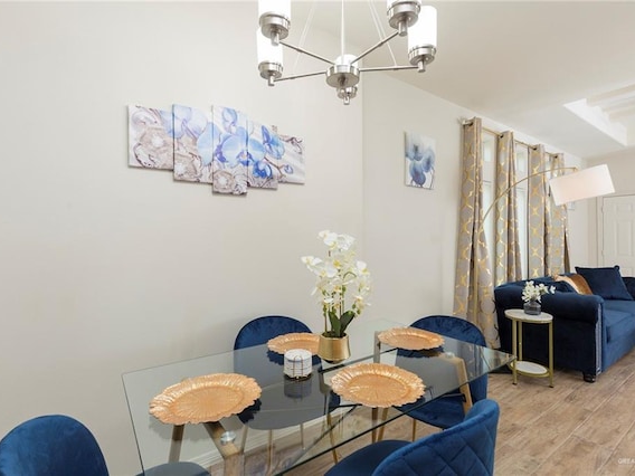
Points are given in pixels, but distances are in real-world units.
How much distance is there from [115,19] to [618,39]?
3.31 m

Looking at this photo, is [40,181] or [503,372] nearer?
[40,181]

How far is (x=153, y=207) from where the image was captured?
71.0 inches

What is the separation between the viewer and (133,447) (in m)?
1.77

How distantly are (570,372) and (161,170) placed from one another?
4007 millimetres

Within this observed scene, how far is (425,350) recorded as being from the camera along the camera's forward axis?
176 centimetres

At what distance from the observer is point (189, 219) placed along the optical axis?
6.27 feet

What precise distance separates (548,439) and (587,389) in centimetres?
113

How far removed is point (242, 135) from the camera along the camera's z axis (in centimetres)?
206

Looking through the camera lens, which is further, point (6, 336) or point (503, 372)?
point (503, 372)

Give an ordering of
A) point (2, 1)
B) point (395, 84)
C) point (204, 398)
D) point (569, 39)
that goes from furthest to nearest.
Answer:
1. point (395, 84)
2. point (569, 39)
3. point (2, 1)
4. point (204, 398)

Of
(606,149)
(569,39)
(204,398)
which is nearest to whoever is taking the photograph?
(204,398)

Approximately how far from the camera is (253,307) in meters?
2.15

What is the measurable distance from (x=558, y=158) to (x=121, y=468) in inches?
242

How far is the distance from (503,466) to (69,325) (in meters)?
2.42

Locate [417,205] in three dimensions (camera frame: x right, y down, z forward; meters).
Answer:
(0.98, -0.32, 3.33)

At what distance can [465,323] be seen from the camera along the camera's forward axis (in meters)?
2.08

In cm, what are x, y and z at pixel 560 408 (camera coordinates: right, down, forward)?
(189, 132, 263)

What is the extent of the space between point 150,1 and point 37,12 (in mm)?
504

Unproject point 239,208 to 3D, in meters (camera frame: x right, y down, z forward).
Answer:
(-0.47, -0.18, 2.09)

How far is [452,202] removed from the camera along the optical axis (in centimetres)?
368

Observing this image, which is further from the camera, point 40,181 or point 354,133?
point 354,133

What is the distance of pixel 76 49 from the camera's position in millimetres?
1601
